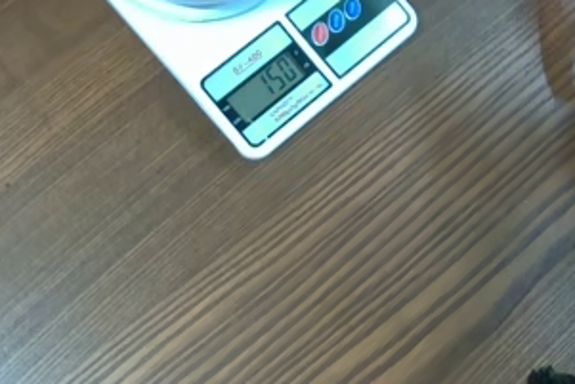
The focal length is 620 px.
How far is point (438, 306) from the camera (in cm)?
39.1
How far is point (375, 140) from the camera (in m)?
0.41
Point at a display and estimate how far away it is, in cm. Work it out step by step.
Pixel: (279, 75)
Opposite edges: (235, 112), (296, 63)
Size in the image = sqrt((296 - 235)^2 + (112 - 63)^2) = 78 px
Physical size: about 5.1 cm
Depth = focal length * physical size / size in the image = 620 * 5.1 / 78 = 40.5 cm
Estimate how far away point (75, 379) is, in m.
0.37
